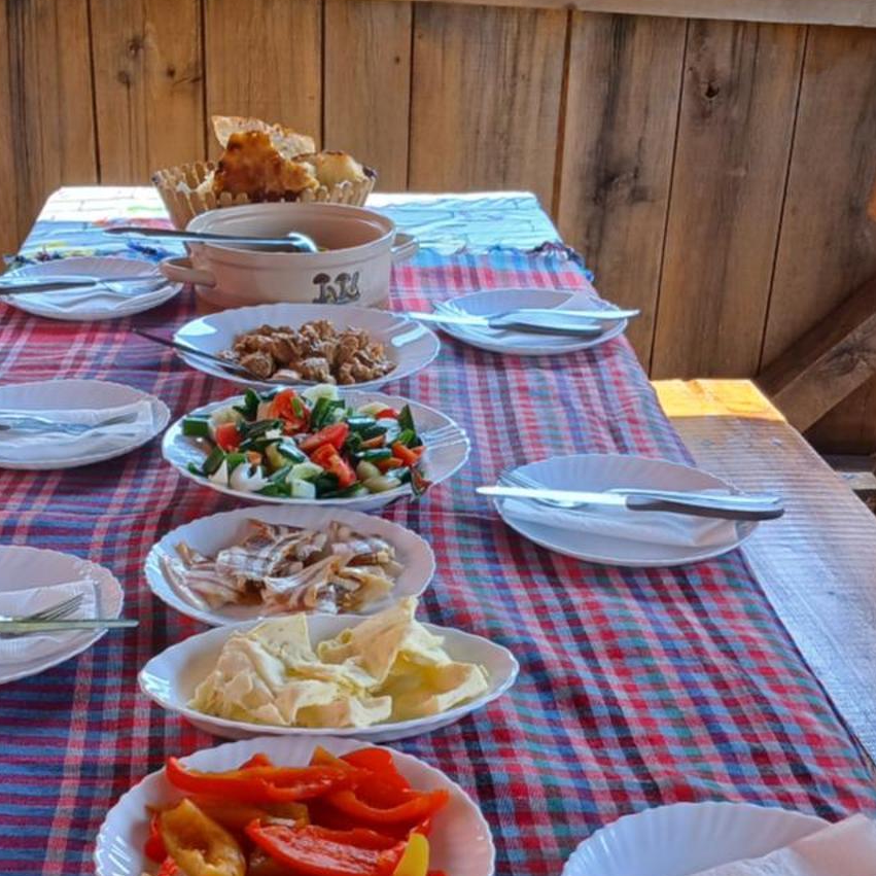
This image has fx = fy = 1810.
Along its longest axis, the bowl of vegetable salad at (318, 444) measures 0.3 metres.
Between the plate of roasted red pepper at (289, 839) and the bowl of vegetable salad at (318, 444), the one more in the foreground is the plate of roasted red pepper.
